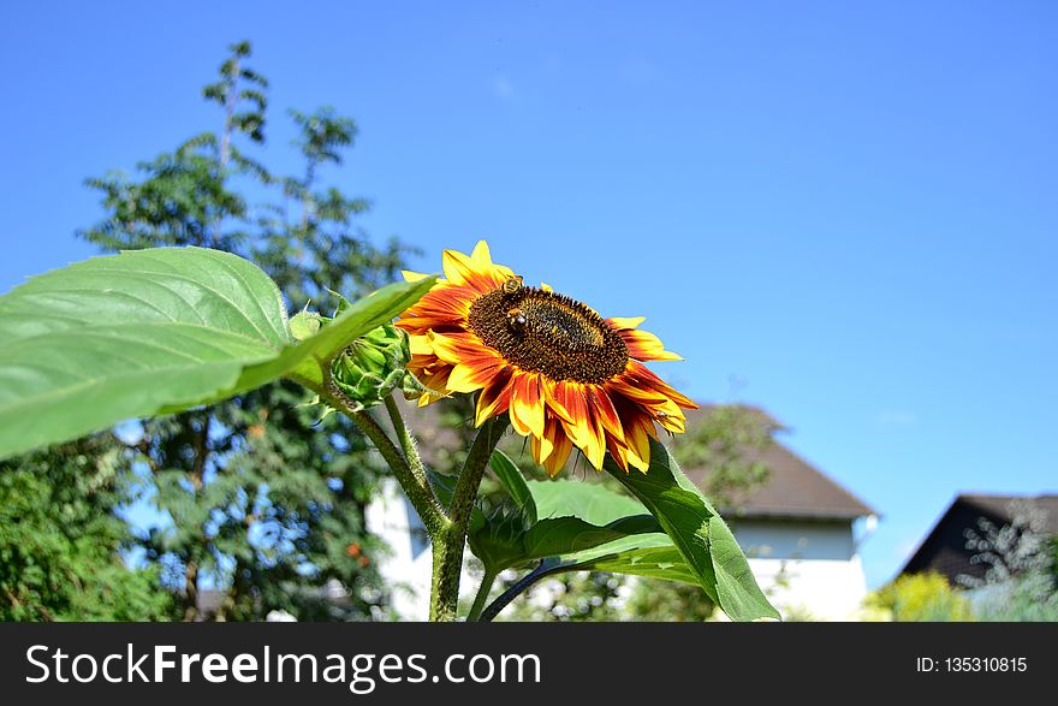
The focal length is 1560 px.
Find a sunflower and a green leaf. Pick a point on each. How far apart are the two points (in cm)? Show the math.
Sunflower: pixel (541, 363), depth ≈ 72.1 cm
Green leaf: pixel (559, 523), depth ≈ 75.5 cm
Gap in the image plane ≈ 7.8 cm
Depth gap = 75.5 - 72.1 = 3.4 cm
Distance = √(gap in the image plane² + depth gap²) = √(7.8² + 3.4²) = 8.5 cm
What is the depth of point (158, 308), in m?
0.616
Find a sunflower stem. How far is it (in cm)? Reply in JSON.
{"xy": [461, 523], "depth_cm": 69.6}
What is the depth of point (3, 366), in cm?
52.7
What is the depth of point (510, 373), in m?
0.714
